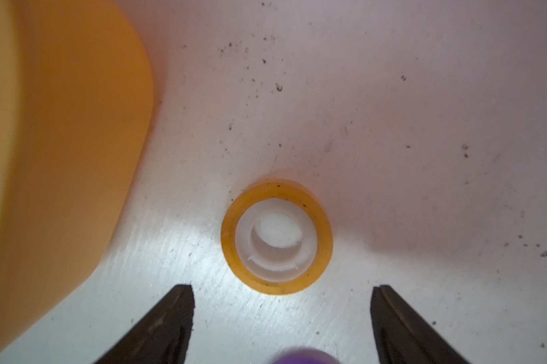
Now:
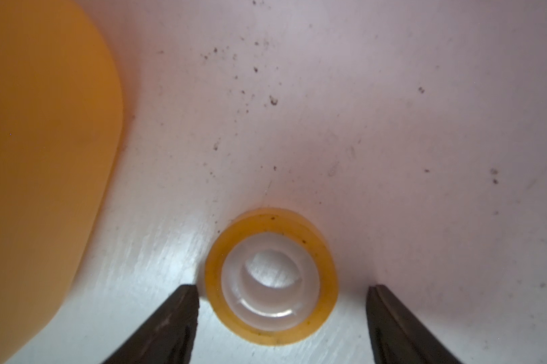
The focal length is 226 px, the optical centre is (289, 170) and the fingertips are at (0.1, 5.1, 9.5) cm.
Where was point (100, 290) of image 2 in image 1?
[130, 251]
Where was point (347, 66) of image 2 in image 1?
[341, 58]
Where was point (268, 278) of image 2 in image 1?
[274, 238]
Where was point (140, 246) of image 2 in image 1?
[165, 212]
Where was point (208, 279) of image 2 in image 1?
[224, 239]
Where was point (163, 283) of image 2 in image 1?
[185, 244]
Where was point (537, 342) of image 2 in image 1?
[502, 293]
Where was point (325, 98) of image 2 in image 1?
[322, 85]
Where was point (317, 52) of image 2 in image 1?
[315, 46]
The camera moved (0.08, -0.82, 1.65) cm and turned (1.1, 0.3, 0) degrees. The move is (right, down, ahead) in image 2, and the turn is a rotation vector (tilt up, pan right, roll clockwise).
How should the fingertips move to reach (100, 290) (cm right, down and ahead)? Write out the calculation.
Same point in image 1: (130, 251)
Lens distortion: small
Without the rotation = (130, 251) rotated by (-1.1, -0.3, 0) degrees = (127, 256)
Disparity in y = 256 - 290 = -34 px
Pixels from centre = 256 - 170 = 86 px
Depth = (focal length * move down - pixels from centre * move ahead) / disparity = (226 * (-0.82) - 86 * 1.65) / (-34) = (-185.32 - 141.9) / (-34) = -327.22 / (-34) = 9.6 cm
Right of the camera ~ -8.0 cm
Down from the camera ~ 4.8 cm
From the fingertips = (right, down, depth) - fingertips = (-8.0, 4.8, 9.6) - (0.1, 5.1, 9.5) = (-8.1, -0.3, 0.1) cm
Between the fingers? no
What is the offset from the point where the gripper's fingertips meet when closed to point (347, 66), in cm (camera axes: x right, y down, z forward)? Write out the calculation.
Same point in image 1: (341, 58)
Lens distortion: small
Without the rotation = (341, 58) rotated by (-1.1, -0.3, 0) degrees = (339, 63)
Disparity in x = 339 - 347 = -8 px, too small to triangulate
Estimated depth ~ 8.2 cm
Right of the camera ~ 2.1 cm
Down from the camera ~ -3.5 cm
From the fingertips = (right, down, depth) - fingertips = (2.1, -3.5, 8.2) - (0.1, 5.1, 9.5) = (2.0, -8.6, -1.3) cm
Between the fingers? no
